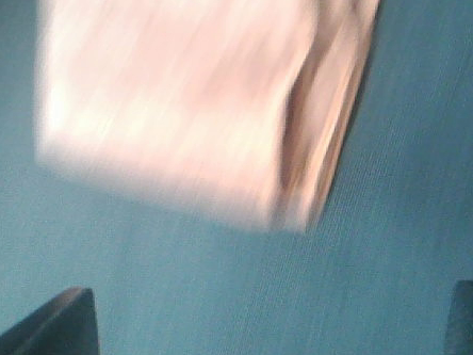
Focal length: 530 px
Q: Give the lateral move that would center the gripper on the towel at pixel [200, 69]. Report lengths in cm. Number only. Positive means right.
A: -3.3
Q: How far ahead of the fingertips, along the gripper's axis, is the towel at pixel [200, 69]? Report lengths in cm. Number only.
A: 19.0
